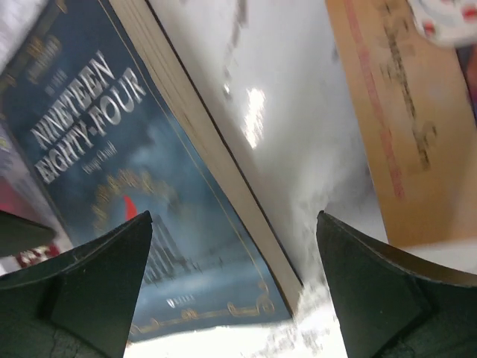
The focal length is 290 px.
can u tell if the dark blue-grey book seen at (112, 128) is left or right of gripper Left
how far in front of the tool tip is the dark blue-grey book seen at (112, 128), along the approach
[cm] About 5 cm
